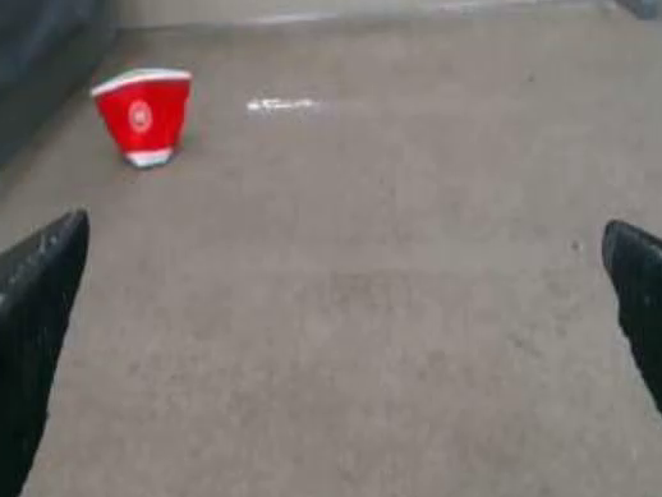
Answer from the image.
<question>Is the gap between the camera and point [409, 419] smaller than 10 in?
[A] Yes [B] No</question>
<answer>B</answer>
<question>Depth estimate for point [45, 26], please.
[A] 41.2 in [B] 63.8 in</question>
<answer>A</answer>
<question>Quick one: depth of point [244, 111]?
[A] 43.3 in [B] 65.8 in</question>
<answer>A</answer>
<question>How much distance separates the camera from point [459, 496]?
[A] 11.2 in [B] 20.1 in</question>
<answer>B</answer>
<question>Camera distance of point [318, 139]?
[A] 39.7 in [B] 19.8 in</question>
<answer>A</answer>
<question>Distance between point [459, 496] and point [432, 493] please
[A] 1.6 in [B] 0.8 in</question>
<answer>B</answer>
